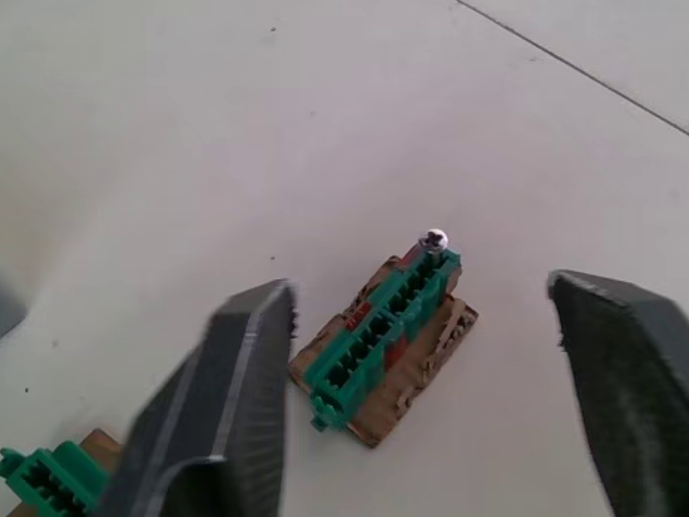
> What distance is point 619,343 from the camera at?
Roughly 76 mm from the viewpoint.
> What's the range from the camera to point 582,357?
I'd say 89 mm.
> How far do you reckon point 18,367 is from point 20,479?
Looks like 34 mm.
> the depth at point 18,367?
Point 18,367 sits about 142 mm away.
